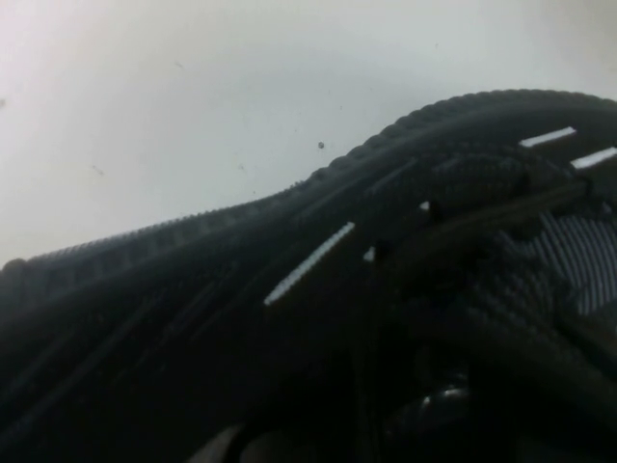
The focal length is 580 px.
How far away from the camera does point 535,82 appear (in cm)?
29.4

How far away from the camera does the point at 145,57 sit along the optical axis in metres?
0.341

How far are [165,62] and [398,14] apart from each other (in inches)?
5.29

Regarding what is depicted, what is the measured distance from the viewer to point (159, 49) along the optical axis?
13.36 inches

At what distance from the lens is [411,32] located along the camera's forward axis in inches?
12.12

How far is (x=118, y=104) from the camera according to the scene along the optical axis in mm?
345

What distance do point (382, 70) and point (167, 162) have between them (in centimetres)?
13.2

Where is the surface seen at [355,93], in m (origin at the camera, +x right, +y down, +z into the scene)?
(0.030, -0.078, 0.314)

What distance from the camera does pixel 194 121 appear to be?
334 mm

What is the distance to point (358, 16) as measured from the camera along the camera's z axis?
31.4cm

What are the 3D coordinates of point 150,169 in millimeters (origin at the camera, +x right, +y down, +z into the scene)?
(-87, -40, 340)

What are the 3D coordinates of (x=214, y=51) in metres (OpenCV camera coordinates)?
(-0.049, -0.106, 0.332)

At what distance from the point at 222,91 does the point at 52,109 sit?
10.8 centimetres

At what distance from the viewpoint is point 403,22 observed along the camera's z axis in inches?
12.16

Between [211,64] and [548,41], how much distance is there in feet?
0.587

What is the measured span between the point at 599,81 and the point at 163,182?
9.31 inches

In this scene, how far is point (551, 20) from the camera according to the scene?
293 millimetres
